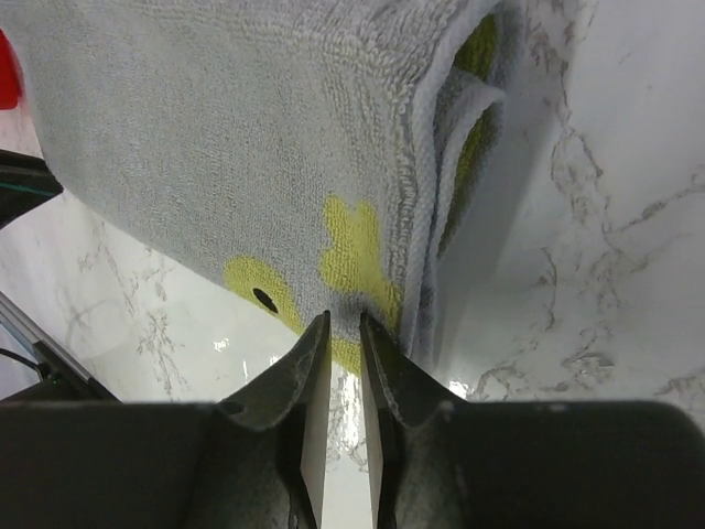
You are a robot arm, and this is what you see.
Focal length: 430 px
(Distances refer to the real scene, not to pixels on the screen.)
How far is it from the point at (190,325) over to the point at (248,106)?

About 0.167 m

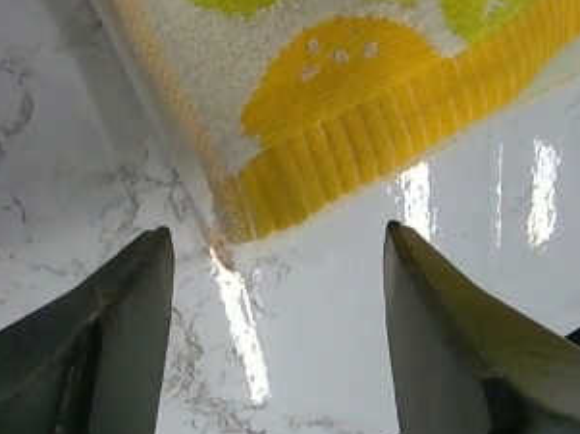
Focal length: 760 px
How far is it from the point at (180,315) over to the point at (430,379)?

About 0.093 m

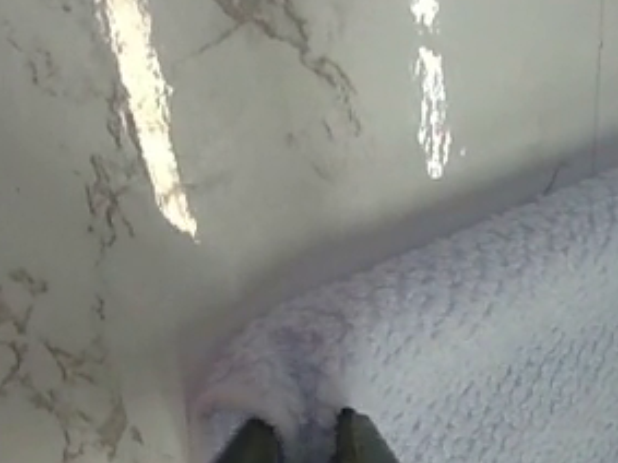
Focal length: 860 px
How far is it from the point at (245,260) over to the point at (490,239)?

About 0.051 m

